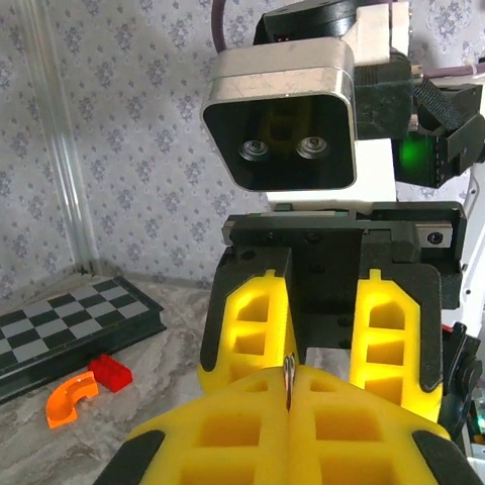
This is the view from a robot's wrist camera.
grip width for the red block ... 3.6 centimetres.
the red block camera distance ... 55.6 centimetres.
